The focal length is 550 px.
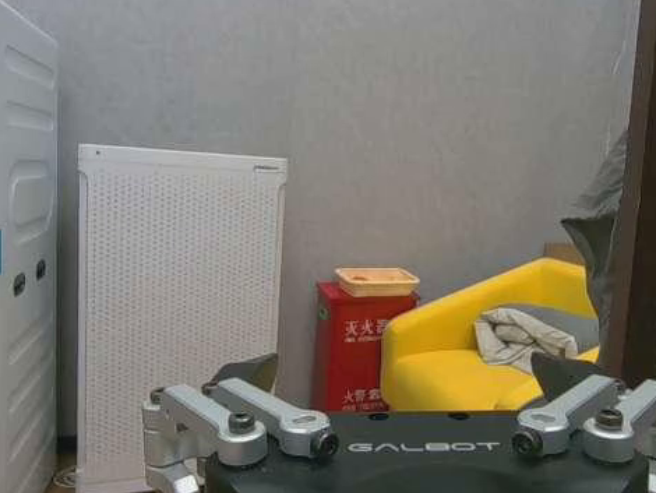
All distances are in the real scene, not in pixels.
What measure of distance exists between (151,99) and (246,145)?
31.1 centimetres

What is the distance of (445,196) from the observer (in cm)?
204.2

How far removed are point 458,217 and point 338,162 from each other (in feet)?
1.70

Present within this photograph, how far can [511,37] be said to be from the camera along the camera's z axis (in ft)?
6.62

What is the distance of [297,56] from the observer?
1.82 meters

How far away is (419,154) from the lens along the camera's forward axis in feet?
6.54

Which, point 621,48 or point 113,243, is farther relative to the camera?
point 621,48

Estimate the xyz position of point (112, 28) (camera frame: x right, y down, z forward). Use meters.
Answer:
(-0.630, -0.641, 1.663)

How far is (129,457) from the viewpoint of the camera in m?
1.60

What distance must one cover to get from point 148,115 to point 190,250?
1.604 feet

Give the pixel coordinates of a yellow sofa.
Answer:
[438,379]

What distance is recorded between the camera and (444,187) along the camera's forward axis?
6.678 feet

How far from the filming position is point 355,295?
178.8 centimetres

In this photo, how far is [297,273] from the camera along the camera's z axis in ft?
6.32

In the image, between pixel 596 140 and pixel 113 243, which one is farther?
pixel 596 140

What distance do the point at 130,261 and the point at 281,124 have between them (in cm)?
67.3

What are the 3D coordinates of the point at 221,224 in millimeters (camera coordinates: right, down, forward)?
(-289, -62, 1544)
